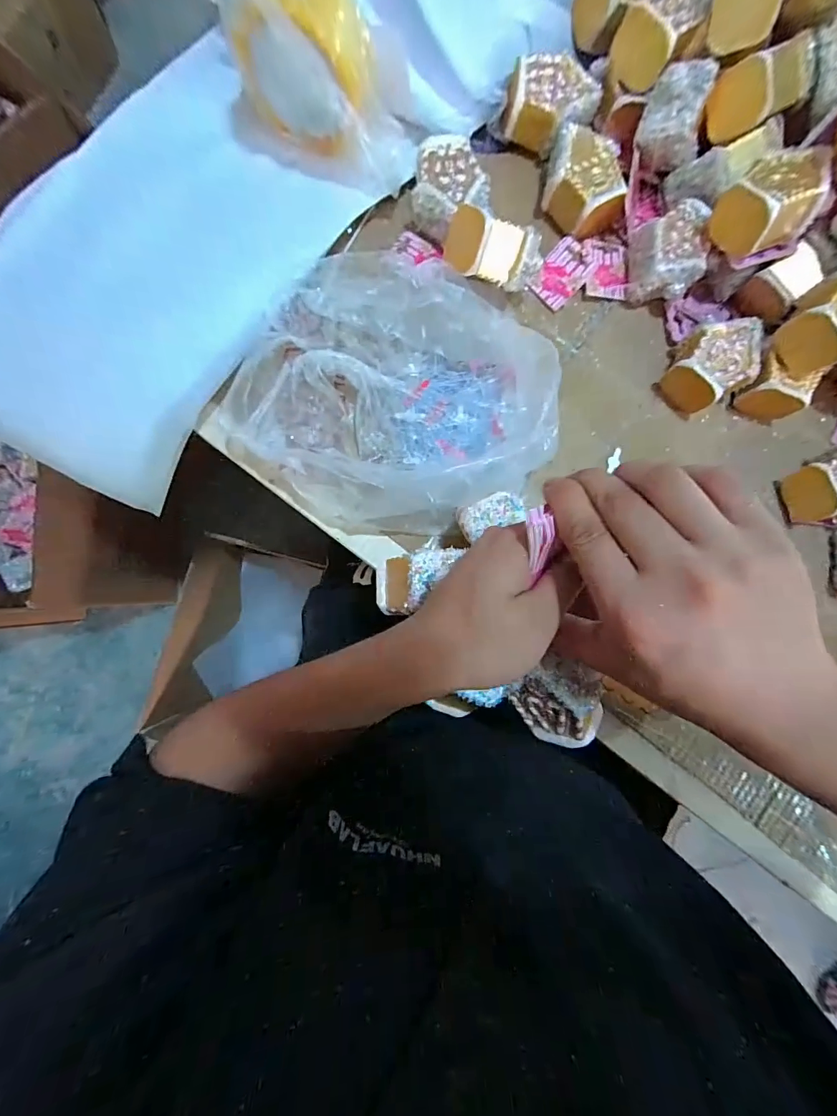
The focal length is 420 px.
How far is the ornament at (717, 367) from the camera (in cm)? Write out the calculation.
Edges: (658, 395), (764, 332)
Real size ~ 11.7 cm
Apparent size = sqrt((764 - 658)**2 + (395 - 332)**2) = 123 px
Depth = focal length * real size / apparent size = 420 * 11.7 / 123 = 40.0 cm
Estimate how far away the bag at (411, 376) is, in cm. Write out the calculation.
Edges: (273, 317), (520, 491)
Real size ~ 26.4 cm
Apparent size = sqrt((520 - 273)**2 + (491 - 317)**2) = 302 px
Depth = focal length * real size / apparent size = 420 * 26.4 / 302 = 36.7 cm
